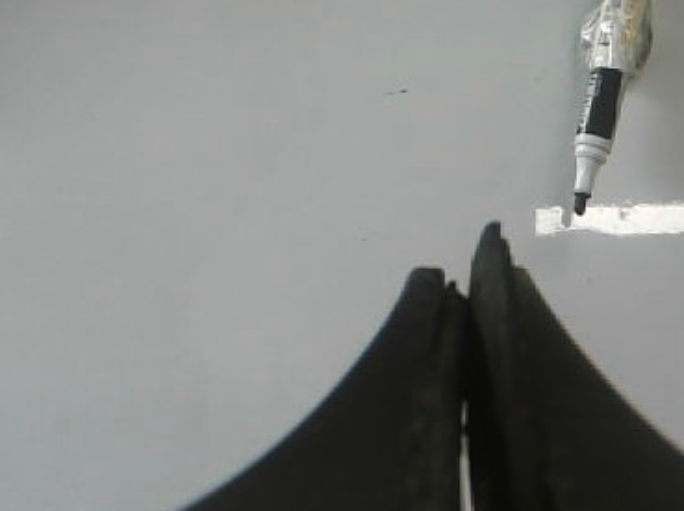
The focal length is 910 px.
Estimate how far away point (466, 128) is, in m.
0.378
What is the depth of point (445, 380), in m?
0.097
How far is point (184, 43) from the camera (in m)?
0.387
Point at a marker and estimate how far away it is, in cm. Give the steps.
Position in the image: (616, 32)
Endpoints: (585, 49), (645, 58)
Apparent size = √((645 − 585)² + (58 − 49)²) = 61 px
Physical size ≈ 2.5 cm
Depth = focal length × physical size ÷ apparent size = 910 × 2.5 ÷ 61 = 37.3 cm
